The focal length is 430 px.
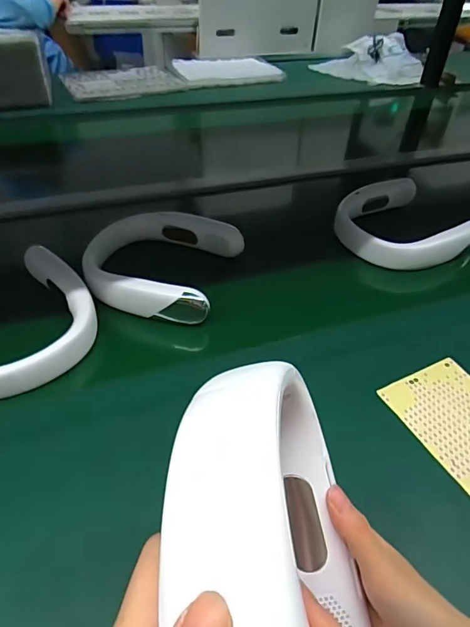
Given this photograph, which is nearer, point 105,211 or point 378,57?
point 378,57

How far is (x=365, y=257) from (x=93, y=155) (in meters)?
1.21

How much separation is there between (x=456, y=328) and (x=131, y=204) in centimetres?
147.5

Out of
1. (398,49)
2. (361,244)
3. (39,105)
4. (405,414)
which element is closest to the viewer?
(405,414)

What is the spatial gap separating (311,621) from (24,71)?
1.27m

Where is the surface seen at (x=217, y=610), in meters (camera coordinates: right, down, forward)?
(-0.005, 0.085, 0.124)

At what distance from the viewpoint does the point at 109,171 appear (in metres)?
1.60

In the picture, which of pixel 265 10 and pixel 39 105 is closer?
pixel 39 105

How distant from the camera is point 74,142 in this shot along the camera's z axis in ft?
4.81

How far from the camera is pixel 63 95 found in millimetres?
1176

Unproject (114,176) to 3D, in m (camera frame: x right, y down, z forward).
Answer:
(-0.454, -0.515, 1.625)

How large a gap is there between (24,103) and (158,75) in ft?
1.44

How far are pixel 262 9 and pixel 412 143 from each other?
2.209ft

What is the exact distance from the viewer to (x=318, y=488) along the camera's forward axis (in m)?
0.27

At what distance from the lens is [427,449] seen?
0.43 metres

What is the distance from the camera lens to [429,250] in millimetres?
644

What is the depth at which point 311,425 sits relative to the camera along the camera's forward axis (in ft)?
0.89

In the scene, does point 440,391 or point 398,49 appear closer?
point 440,391

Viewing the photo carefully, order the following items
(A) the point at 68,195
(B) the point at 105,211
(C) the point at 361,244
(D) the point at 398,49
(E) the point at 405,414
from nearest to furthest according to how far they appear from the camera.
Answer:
(E) the point at 405,414 < (C) the point at 361,244 < (D) the point at 398,49 < (A) the point at 68,195 < (B) the point at 105,211

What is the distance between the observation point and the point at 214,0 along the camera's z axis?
1.37 meters

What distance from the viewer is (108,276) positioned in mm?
572

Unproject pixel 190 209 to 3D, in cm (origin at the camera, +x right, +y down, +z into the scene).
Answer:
(-19.4, -45.2, 187.0)

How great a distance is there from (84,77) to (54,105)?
0.747ft
